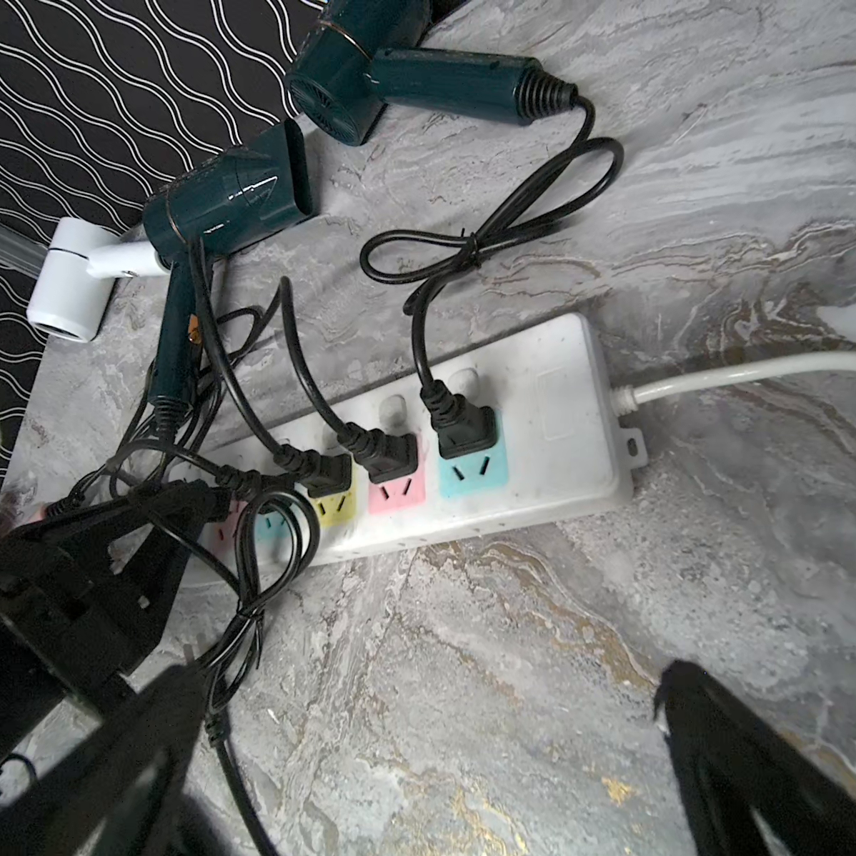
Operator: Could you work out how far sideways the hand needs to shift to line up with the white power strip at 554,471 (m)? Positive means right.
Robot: +0.042
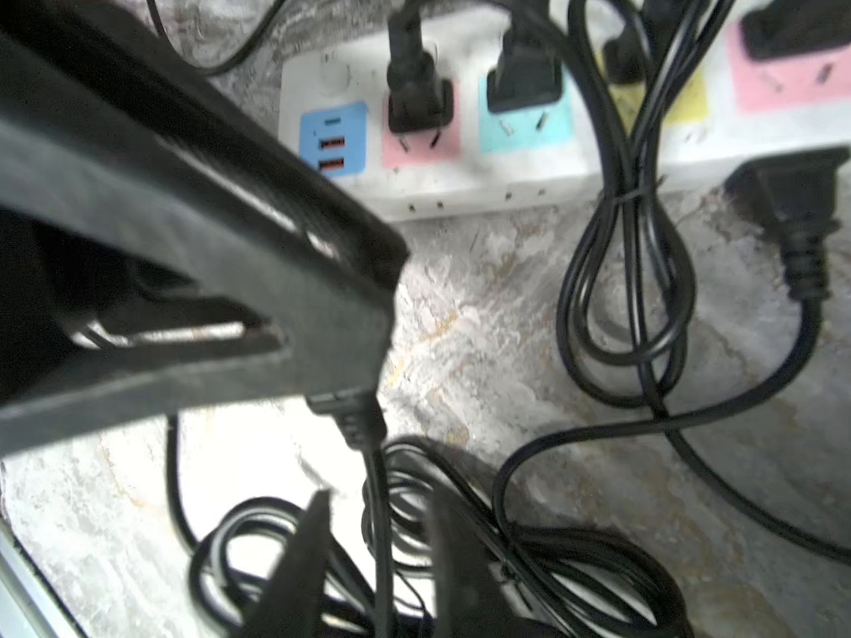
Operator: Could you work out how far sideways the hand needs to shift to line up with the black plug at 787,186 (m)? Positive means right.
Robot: +0.129
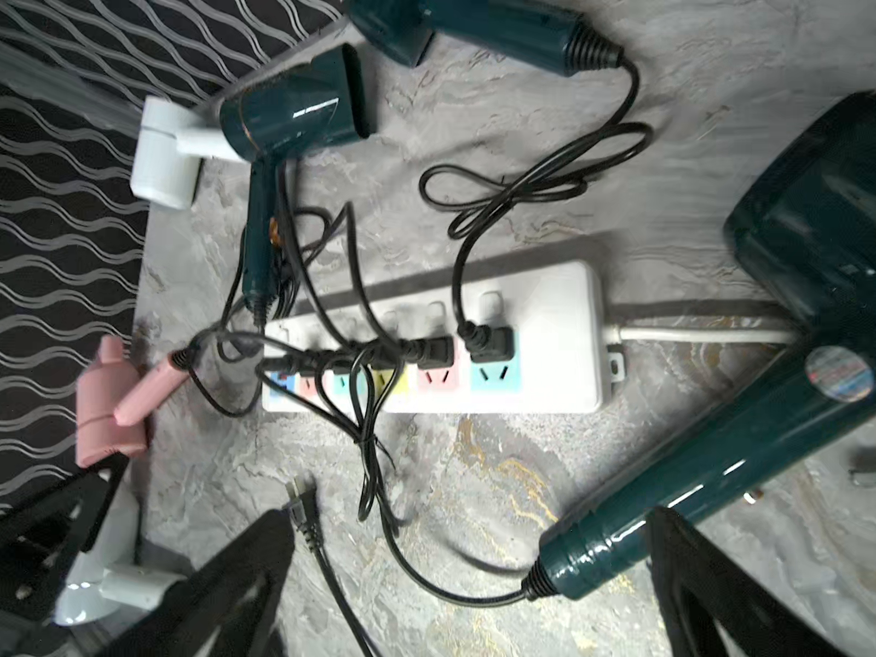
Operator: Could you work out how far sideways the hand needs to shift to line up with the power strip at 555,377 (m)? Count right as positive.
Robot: +0.040
